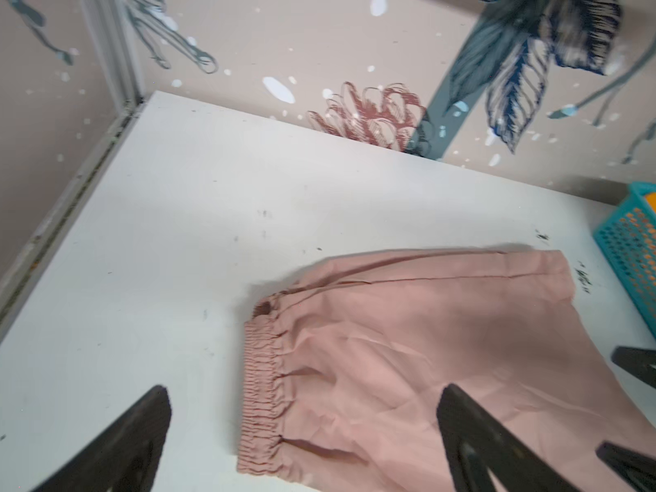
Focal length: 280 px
camera depth of the surface at (x=621, y=450) (centimetres):
19
camera depth of the surface at (x=512, y=347) (centimetres):
41
camera depth of the surface at (x=467, y=125) (centimetres):
57
camera depth of the surface at (x=6, y=290) (centimetres):
31
